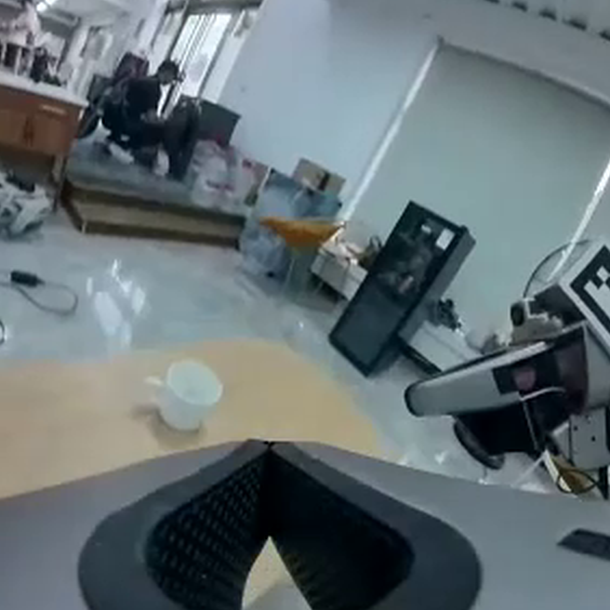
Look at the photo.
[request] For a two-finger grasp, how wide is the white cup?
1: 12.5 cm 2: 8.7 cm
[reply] 1
